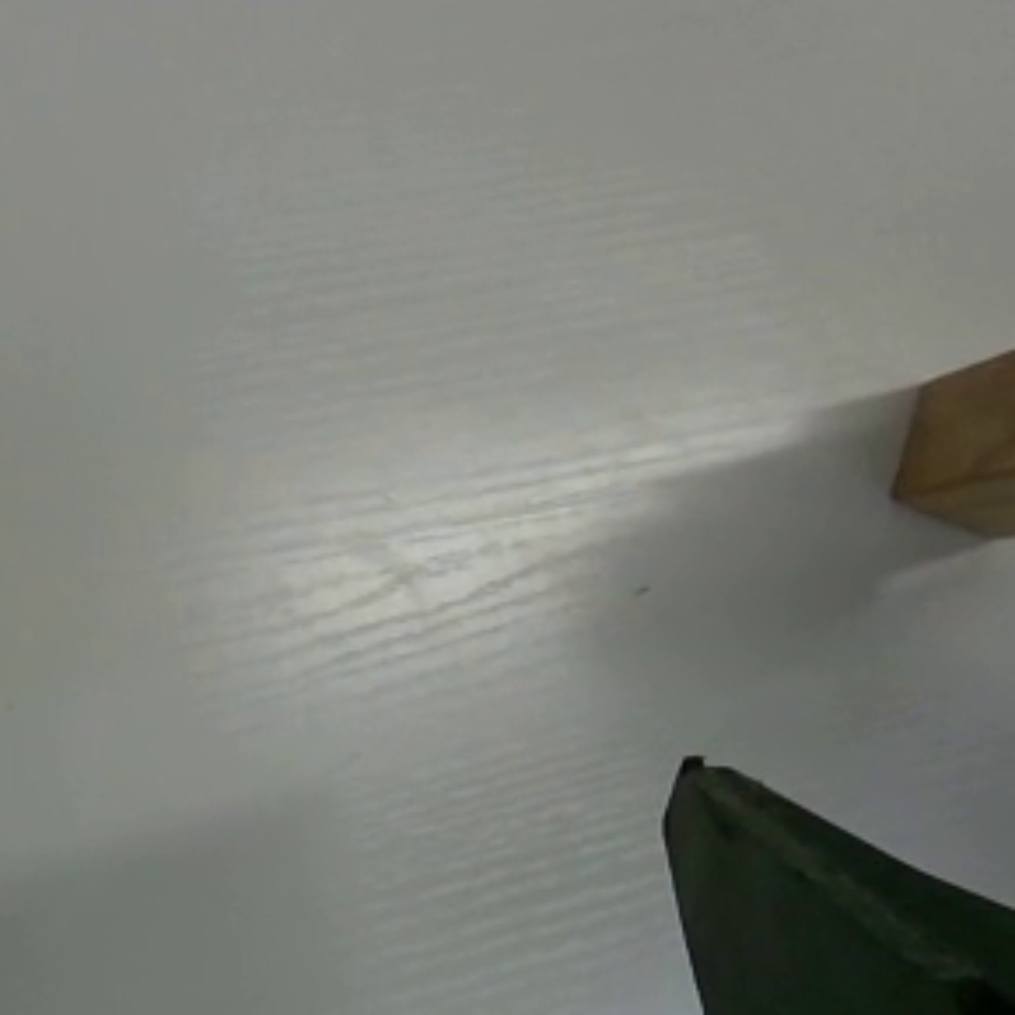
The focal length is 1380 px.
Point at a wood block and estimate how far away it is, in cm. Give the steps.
Pixel: (995, 425)
Endpoints: (1010, 356), (1013, 535)
Size in the image = √((1013 - 1010)² + (535 - 356)²) = 179 px
True size ≈ 4.0 cm
Distance = focal length × true size / size in the image = 1380 × 4.0 / 179 = 30.8 cm
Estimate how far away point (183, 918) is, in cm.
28.8
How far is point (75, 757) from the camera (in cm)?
28.6
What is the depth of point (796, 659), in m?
0.310
